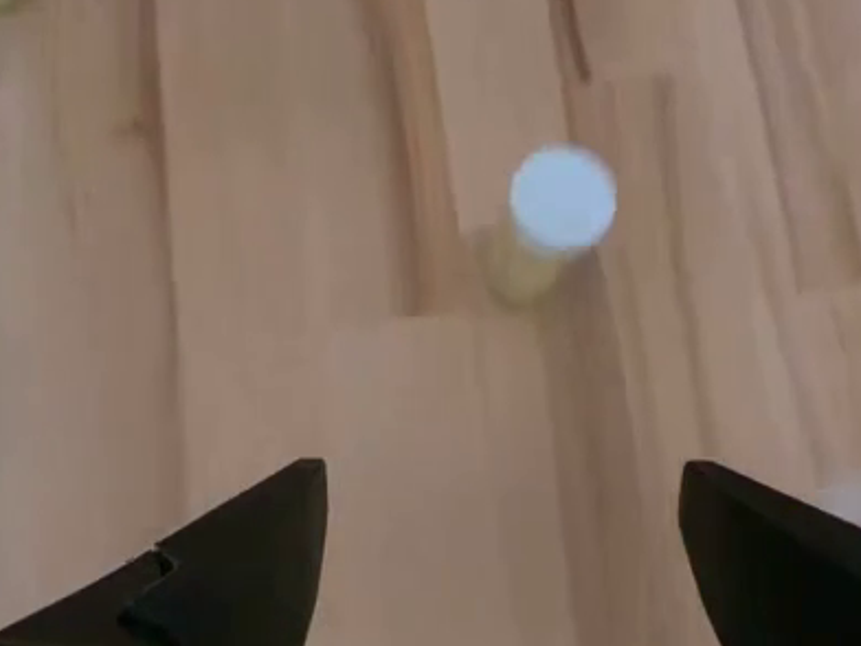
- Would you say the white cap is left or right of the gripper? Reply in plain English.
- The white cap? right.
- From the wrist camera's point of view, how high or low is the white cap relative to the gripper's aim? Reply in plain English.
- Roughly 3.5 cm up.
